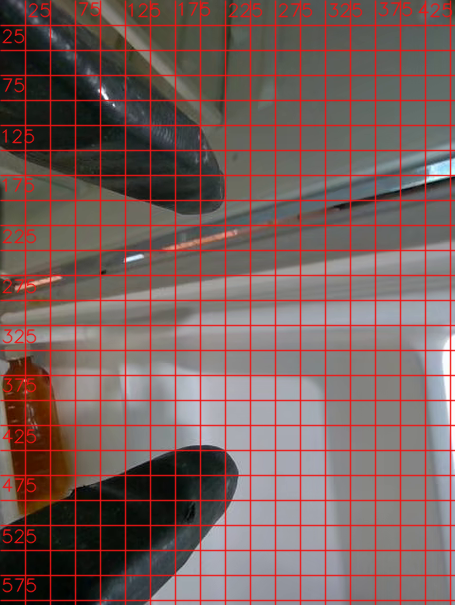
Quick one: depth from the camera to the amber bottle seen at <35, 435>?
around 47.3 centimetres
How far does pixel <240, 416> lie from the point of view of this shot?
around 30.0 centimetres
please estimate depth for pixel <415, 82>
around 23.2 centimetres
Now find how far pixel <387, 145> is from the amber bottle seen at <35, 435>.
around 48.5 centimetres
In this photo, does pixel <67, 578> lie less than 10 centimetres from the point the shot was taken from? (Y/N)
Y
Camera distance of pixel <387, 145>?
around 23.4 centimetres
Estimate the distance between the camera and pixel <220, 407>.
around 31.3 centimetres
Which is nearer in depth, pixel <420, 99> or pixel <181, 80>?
pixel <420, 99>
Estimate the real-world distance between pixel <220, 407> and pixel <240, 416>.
around 2.2 centimetres
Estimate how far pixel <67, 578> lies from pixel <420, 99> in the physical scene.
around 27.4 centimetres
